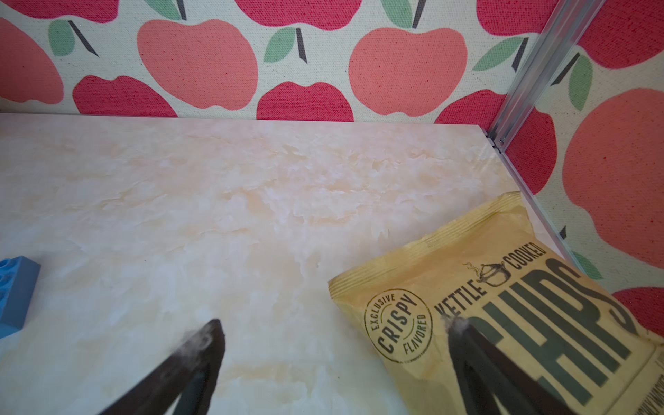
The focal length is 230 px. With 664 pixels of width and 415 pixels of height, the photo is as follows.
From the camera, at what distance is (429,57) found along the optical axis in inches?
14.20

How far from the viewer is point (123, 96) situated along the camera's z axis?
0.44 metres

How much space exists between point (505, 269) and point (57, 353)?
1.215ft

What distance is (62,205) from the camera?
0.946 ft

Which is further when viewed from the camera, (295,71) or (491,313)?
(295,71)

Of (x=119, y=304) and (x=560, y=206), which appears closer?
(x=119, y=304)

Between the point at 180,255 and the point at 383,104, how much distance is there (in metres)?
0.38

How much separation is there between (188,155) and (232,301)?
0.24 metres

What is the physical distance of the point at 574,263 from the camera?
315 mm

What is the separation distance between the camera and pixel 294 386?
182 millimetres

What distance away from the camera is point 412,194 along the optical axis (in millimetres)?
314

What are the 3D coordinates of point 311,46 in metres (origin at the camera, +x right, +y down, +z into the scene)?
(-0.031, -0.235, 0.373)

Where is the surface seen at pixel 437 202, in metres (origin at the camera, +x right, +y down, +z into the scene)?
(0.141, -0.002, 0.307)

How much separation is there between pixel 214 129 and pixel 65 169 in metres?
0.20

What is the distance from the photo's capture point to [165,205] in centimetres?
29.3

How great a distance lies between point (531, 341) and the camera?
0.14 m

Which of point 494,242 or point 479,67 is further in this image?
point 479,67

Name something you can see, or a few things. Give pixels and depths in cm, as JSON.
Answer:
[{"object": "yellow chips bag", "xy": [503, 305], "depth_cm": 16.3}]
